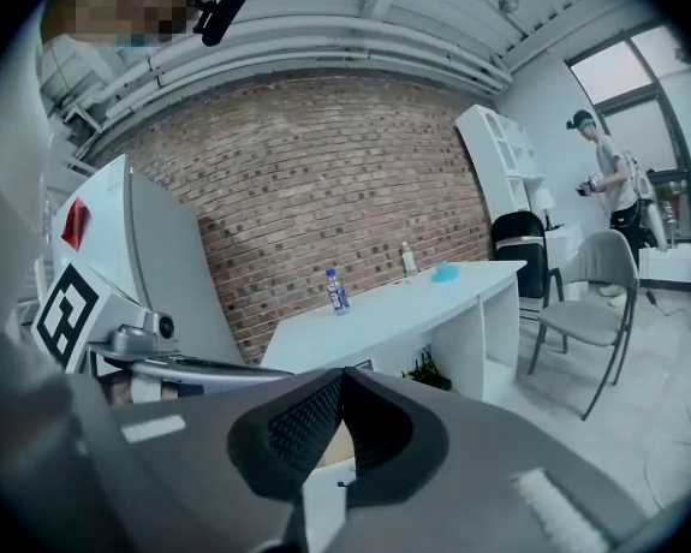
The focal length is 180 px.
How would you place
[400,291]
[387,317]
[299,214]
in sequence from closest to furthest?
[387,317] < [400,291] < [299,214]

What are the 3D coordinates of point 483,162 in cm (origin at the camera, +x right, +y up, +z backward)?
(112.0, 92.6, -112.3)

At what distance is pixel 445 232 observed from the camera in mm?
1218

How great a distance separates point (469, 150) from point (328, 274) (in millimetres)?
1612

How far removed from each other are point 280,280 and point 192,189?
2.584ft

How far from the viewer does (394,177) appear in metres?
1.115

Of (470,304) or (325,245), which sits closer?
(470,304)

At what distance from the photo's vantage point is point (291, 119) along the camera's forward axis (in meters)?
0.946

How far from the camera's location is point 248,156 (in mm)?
905

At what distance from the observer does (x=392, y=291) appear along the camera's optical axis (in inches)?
36.83

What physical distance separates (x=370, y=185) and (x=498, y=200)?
3.456 ft

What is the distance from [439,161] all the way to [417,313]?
1.292 metres

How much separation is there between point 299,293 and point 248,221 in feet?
1.652

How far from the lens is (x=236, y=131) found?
34.35 inches

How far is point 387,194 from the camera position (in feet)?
3.631

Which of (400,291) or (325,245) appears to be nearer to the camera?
(400,291)

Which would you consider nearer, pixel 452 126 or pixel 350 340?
pixel 350 340

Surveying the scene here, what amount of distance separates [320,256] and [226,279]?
0.550 m

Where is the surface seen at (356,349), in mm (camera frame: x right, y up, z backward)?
(29, -195, -468)

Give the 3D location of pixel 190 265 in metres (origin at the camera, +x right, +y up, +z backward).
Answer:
(-0.698, 0.052, -0.676)

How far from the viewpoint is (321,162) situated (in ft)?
3.303

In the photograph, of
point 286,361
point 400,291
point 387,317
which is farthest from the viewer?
point 400,291

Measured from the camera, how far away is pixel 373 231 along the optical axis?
1094 millimetres
